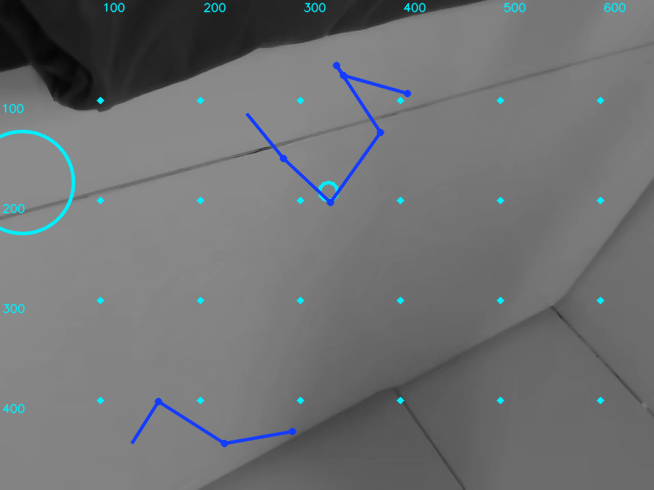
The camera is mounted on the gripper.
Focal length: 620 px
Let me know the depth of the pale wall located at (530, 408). ~104.3cm
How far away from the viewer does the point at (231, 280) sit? ~50.6cm
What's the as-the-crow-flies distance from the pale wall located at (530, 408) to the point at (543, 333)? ~16.7cm
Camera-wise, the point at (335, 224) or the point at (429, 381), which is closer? the point at (335, 224)
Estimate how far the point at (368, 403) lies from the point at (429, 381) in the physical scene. ~12.1cm
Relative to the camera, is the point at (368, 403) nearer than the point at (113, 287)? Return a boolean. false
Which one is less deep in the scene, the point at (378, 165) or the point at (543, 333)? the point at (378, 165)
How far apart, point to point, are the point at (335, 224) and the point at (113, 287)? ~19.3cm
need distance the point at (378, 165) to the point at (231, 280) ~15.3cm
